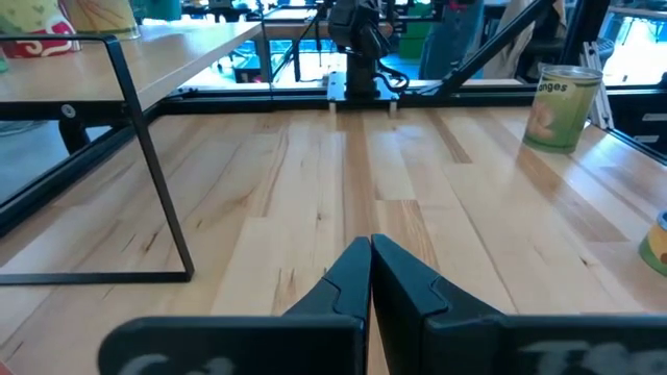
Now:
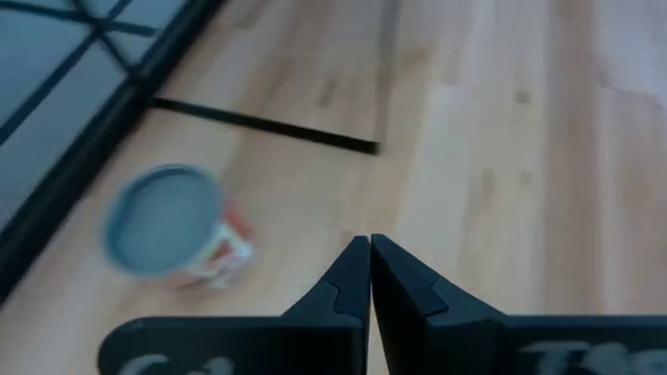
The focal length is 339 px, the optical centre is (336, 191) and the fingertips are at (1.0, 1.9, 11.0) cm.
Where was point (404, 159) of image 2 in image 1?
[216, 280]
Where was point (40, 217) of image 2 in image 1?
out of view
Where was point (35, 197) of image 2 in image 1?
out of view
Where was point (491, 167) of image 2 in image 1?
[294, 269]
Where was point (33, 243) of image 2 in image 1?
out of view
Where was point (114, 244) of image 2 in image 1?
out of view
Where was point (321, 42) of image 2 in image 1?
[153, 205]
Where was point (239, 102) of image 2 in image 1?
[56, 263]
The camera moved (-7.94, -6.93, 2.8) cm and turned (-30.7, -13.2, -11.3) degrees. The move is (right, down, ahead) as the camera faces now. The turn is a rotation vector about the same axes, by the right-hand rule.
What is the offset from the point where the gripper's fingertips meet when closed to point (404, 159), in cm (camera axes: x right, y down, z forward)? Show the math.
Match in image 1: (216, 280)
Lens distortion: small
Without the rotation = (216, 280) rotated by (30.7, 13.2, 11.3) degrees = (302, 77)
Shift in x = 302 - 404 = -102 px
Pixels from centre = 302 - 336 = -34 px
Depth = (focal length * move right - pixels from centre * move ahead) / shift = (339 * (-7.94) - (-34) * 2.8) / (-102) = (-2691.66 - (-95.2)) / (-102) = -2596.46 / (-102) = 25.5 cm
Right of the camera = (x - centre x) * depth / focal length = (404 - 336) * 25.5 / 339 = 5.1 cm
Down from the camera = (y - centre y) * depth / focal length = (159 - 191) * 25.5 / 339 = -2.4 cm
Offset = (right, down, depth) - fingertips = (5.1, -2.4, 25.5) - (1.0, 1.9, 11.0) = (4.1, -4.3, 14.5) cm
Would the fingertips close on that exact spot? no
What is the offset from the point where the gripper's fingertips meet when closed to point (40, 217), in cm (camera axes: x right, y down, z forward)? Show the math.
Match in image 1: out of view, so can't triangulate
Depth by eye ~ 22.8 cm
Right of the camera ~ -20.2 cm
Down from the camera ~ 1.8 cm
Offset = (right, down, depth) - fingertips = (-20.2, 1.8, 22.8) - (1.0, 1.9, 11.0) = (-21.2, -0.1, 11.8) cm
Would the fingertips close on that exact spot? no
